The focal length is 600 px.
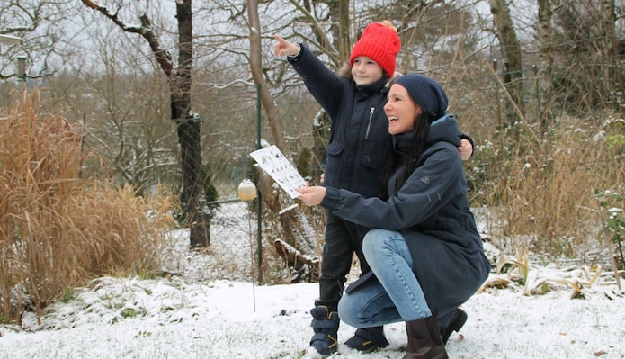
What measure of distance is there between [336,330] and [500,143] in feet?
10.4

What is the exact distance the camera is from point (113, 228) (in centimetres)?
464

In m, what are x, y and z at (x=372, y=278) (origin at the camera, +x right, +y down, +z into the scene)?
(0.25, 0.41, 2.48)

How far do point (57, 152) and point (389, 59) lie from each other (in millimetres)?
2591

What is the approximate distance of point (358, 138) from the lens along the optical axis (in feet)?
8.82

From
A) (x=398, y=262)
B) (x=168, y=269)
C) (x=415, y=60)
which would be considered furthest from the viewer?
(x=415, y=60)

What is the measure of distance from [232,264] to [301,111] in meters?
2.26

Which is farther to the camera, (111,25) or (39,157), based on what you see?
(111,25)

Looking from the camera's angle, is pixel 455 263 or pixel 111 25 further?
pixel 111 25

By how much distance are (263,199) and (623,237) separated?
3223 millimetres

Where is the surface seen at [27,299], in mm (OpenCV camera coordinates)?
(-1973, 828, 4188)

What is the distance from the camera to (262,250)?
18.1 ft

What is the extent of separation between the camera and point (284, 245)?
5.32m

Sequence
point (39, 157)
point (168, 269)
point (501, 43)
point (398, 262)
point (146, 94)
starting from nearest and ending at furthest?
1. point (398, 262)
2. point (39, 157)
3. point (168, 269)
4. point (501, 43)
5. point (146, 94)

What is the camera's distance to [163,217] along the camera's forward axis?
5019 millimetres

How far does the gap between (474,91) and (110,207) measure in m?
3.46

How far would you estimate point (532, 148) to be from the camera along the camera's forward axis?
522 cm

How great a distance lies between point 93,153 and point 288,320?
2.26m

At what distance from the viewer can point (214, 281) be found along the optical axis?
188 inches

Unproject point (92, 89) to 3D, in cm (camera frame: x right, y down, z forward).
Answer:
(-525, -214, 1435)

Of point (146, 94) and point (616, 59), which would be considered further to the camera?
point (146, 94)

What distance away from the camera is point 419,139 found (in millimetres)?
2425

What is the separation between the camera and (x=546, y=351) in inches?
102
